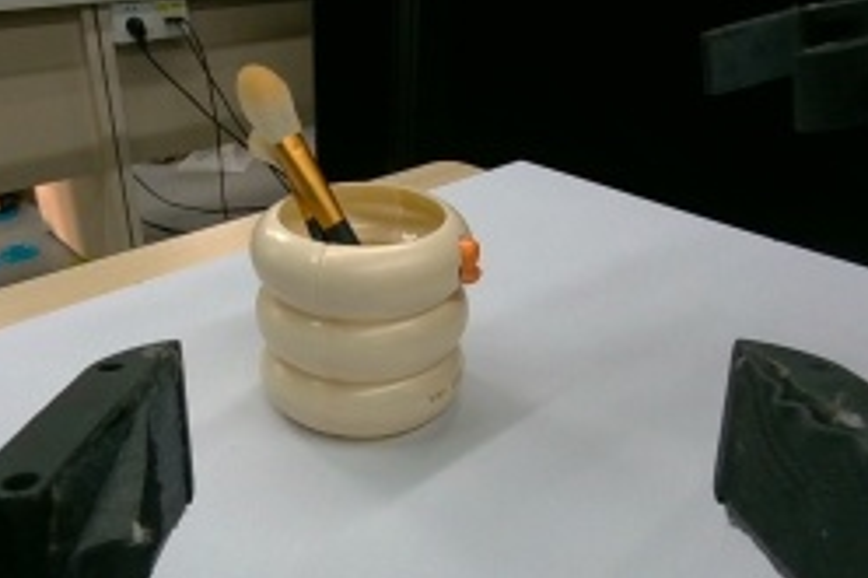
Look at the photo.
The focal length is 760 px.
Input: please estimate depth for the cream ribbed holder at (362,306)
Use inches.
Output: 12.7 in
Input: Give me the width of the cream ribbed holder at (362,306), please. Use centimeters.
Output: 9.8 cm
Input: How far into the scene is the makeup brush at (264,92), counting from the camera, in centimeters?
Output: 34.0 cm
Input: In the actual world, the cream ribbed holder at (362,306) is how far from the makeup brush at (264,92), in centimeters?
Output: 10.8 cm
